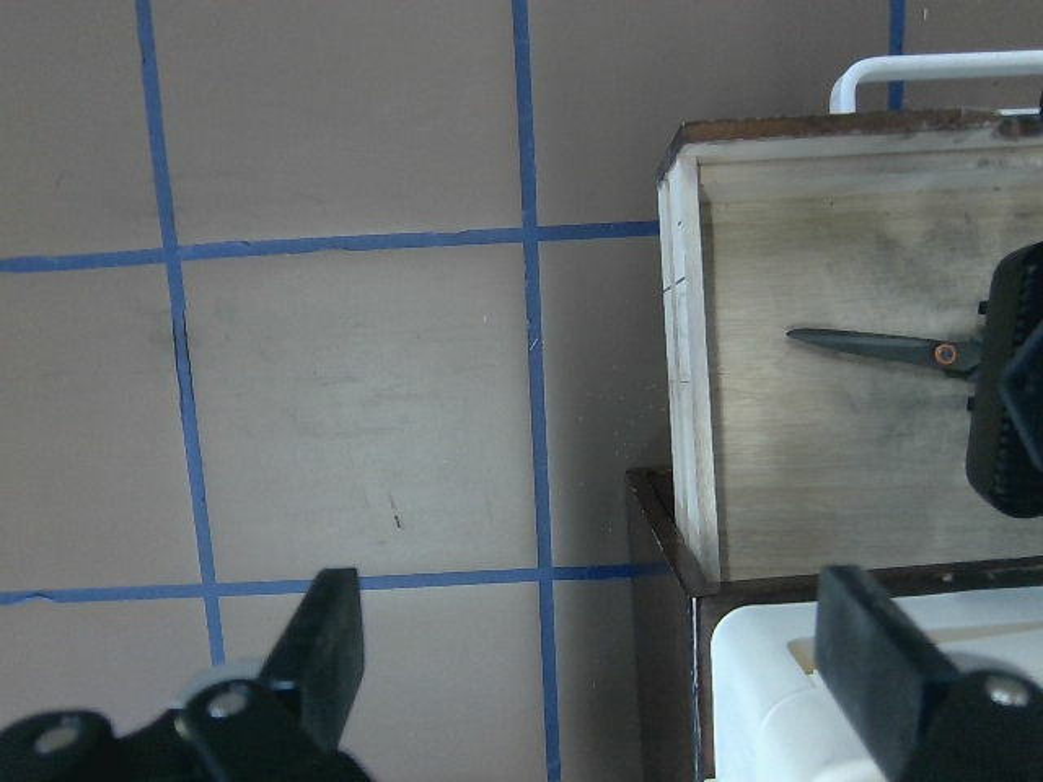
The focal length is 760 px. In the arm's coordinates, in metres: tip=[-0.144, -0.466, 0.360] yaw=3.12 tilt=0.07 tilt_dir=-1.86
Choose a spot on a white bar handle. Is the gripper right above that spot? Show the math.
White bar handle: at (968, 64)
Where the gripper would land: (554, 371)
Error right in the image ≈ 0.197 m
Error up in the image ≈ 0.159 m
Image right, in the arm's axes = (cos(yaw), sin(yaw)) = (cos(3.12), sin(3.12)) = (-1.000, 0.022)
Image up, in the arm's axes = (-sin(yaw), cos(yaw)) = (-0.022, -1.000)
Move = error right × image right + error up × image up = 0.197 × (-1.000, 0.022) + 0.159 × (-0.022, -1.000) = (-0.200, -0.155) m
New position = tip + move = (-0.144, -0.466) + (-0.200, -0.155) = (-0.344, -0.621) m
Distance to move = √((-0.200)² + (-0.155)²) = 0.253 m
Lined up (within 0.02 m)? 0.253 ≥ 0.02, so no
